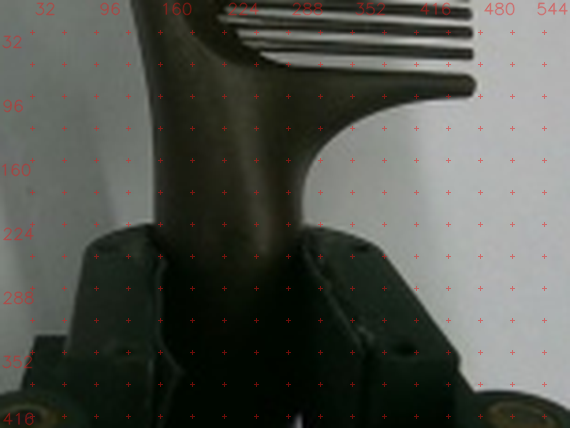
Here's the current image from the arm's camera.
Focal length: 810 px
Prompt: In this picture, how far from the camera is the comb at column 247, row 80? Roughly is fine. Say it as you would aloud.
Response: Eight centimetres

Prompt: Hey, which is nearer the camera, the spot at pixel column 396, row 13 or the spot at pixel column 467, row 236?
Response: The spot at pixel column 396, row 13

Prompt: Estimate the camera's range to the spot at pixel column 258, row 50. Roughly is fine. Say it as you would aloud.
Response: Nine centimetres

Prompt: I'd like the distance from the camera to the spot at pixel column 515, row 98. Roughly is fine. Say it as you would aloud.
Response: Seventeen centimetres

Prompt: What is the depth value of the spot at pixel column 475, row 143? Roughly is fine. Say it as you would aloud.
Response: Sixteen centimetres

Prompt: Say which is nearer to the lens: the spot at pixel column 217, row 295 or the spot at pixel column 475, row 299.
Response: The spot at pixel column 217, row 295

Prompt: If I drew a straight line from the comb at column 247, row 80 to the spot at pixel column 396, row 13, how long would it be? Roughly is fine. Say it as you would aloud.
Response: Two centimetres

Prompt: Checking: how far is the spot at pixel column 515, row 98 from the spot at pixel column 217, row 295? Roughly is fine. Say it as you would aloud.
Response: Ten centimetres

